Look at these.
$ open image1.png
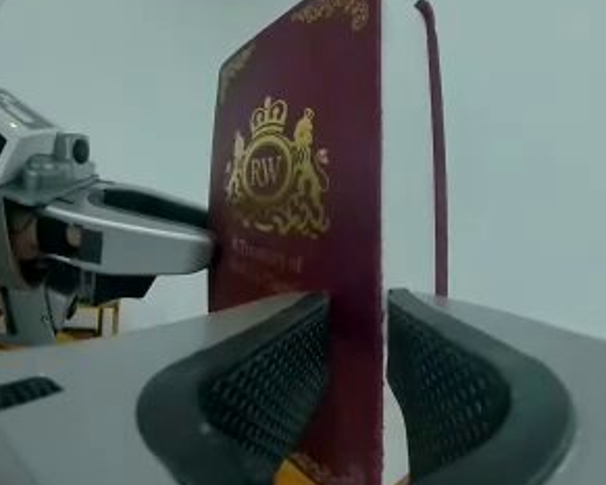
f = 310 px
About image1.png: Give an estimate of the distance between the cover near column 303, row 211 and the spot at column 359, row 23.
0.08 m.

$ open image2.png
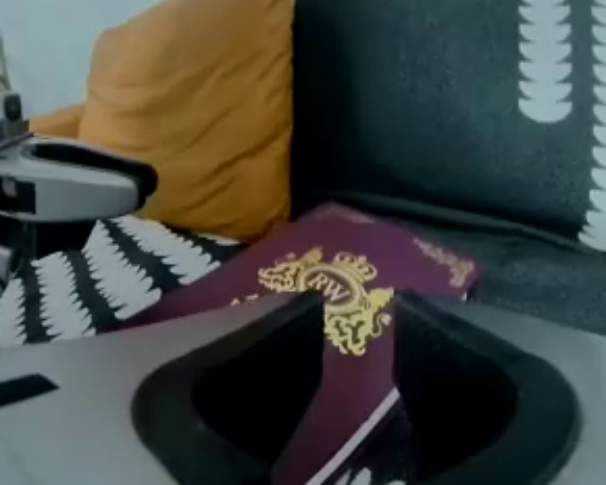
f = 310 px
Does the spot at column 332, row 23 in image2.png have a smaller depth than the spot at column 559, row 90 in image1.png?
Yes.

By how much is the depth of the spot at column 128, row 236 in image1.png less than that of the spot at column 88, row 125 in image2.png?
0.32 m.

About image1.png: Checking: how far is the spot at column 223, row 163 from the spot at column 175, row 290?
1.27 m.

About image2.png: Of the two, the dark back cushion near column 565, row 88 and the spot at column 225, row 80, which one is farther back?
The spot at column 225, row 80.

